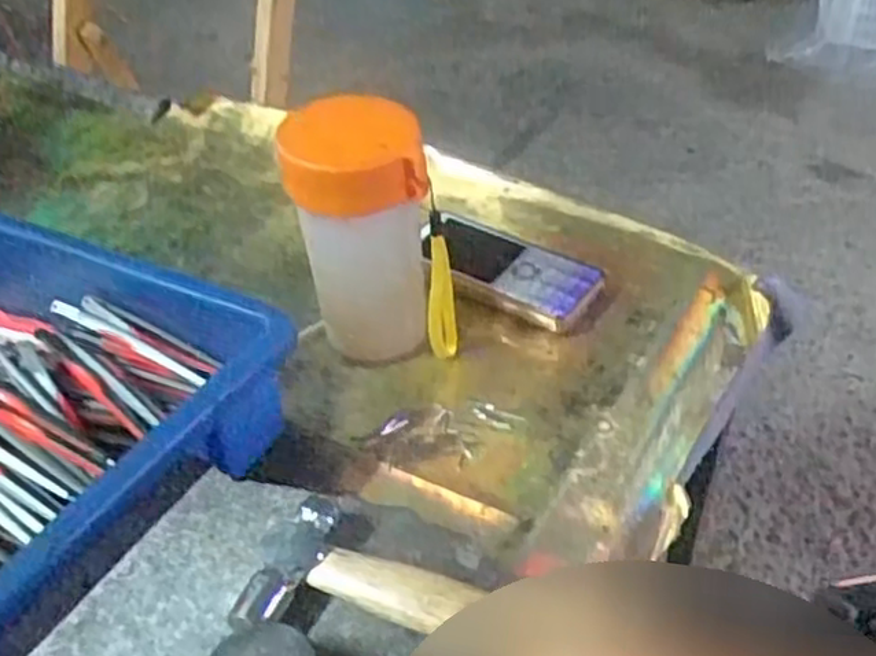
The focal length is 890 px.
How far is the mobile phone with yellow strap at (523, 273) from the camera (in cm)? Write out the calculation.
Edges: (441, 224), (605, 285)
Physical size ≈ 10.8 cm
Size in the image = √((605 − 441)² + (285 − 224)²) = 175 px
Depth = focal length × physical size ÷ size in the image = 890 × 10.8 ÷ 175 = 54.9 cm
